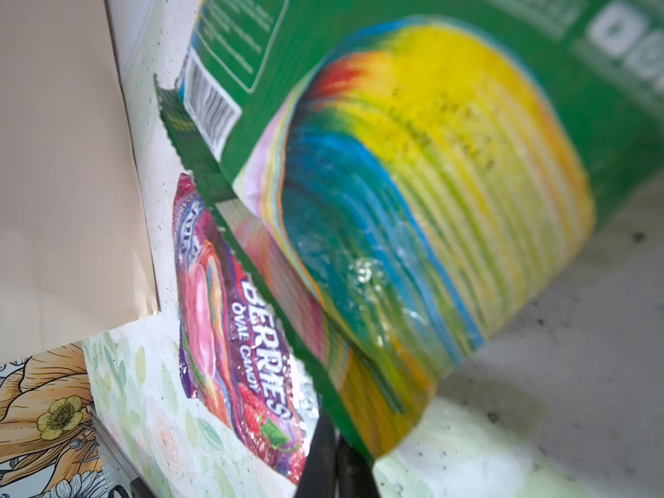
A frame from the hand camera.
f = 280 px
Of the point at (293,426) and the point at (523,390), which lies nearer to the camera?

the point at (523,390)

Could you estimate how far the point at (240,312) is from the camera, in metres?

0.112 metres

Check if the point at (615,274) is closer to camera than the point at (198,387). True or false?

true

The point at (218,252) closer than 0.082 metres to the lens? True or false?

false

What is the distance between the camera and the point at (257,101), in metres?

0.086 metres

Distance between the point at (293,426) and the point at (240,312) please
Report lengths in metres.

0.045 metres

